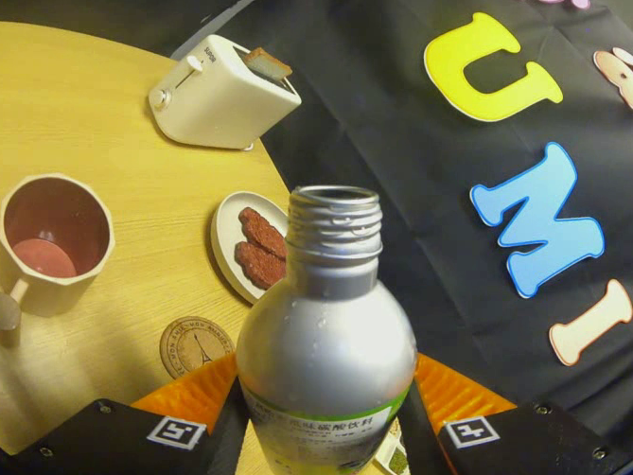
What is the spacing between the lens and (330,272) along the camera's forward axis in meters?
0.088

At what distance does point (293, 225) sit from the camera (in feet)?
0.298

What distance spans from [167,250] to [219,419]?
0.291 meters

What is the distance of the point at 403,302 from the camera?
71.7cm

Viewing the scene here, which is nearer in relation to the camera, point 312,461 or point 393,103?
point 312,461

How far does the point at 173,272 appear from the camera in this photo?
0.324m

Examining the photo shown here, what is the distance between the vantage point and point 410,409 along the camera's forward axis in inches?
3.84

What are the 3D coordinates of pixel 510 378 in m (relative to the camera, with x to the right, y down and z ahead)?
(0.523, 0.449, 0.641)

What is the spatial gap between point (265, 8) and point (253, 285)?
0.895m

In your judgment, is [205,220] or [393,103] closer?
[205,220]

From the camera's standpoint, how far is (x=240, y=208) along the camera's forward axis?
481mm

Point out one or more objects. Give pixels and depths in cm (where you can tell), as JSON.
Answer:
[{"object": "uncapped bottle", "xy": [325, 331], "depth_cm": 8.9}, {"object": "cup", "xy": [54, 244]}, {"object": "plate", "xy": [231, 232], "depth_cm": 43.0}, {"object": "coaster", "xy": [196, 345], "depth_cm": 28.4}]

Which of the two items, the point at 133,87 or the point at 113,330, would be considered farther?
the point at 133,87

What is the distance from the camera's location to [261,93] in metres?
0.422

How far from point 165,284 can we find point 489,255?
646mm

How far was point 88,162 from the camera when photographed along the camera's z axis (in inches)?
11.75

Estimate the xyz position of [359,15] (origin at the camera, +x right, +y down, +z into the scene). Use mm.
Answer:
(104, -658, 599)

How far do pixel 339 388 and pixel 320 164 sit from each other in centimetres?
67.9
